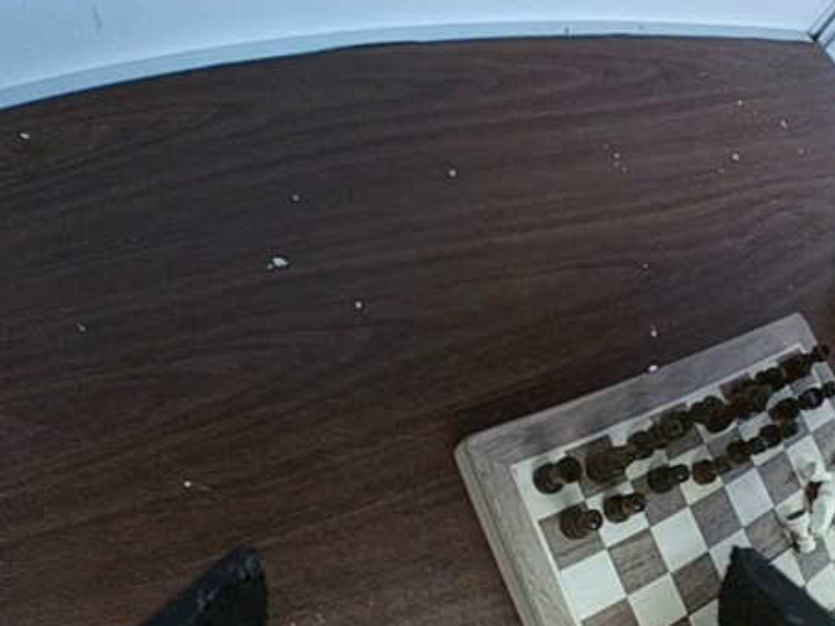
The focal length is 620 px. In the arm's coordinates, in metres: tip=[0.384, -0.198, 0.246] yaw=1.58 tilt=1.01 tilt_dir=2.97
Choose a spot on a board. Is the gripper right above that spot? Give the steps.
Board: pixel (614, 602)
Where the gripper would land: (364, 602)
Error right in the image ≈ 0.129 m
Error up in the image ≈ 0.002 m
Image right, in the arm's axes = (cos(yaw), sin(yaw)) = (cos(1.58), sin(1.58)) = (-0.009, 1.000)
Image up, in the arm's axes = (-sin(yaw), cos(yaw)) = (-1.000, -0.009)
Move = error right × image right + error up × image up = 0.129 × (-0.009, 1.000) + 0.002 × (-1.000, -0.009) = (-0.003, 0.129) m
Target = tip + move = (0.384, -0.198) + (-0.003, 0.129) = (0.381, -0.069) m
Distance to move = √((-0.003)² + 0.129²) = 0.129 m
Lined up (within 0.02 m)? 0.129 ≥ 0.02, so no
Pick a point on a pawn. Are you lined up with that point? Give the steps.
Pawn: pixel (577, 523)
Where the gripper would land: (364, 602)
Error right in the image ≈ 0.102 m
Error up in the image ≈ 0.044 m
Image right, in the arm's axes = (cos(yaw), sin(yaw)) = (cos(1.58), sin(1.58)) = (-0.009, 1.000)
Image up, in the arm's axes = (-sin(yaw), cos(yaw)) = (-1.000, -0.009)
Move = error right × image right + error up × image up = 0.102 × (-0.009, 1.000) + 0.044 × (-1.000, -0.009) = (-0.045, 0.102) m
Target = tip + move = (0.384, -0.198) + (-0.045, 0.102) = (0.339, -0.096) m
Distance to move = √((-0.045)² + 0.102²) = 0.111 m
Lined up (within 0.02 m)? 0.111 ≥ 0.02, so no
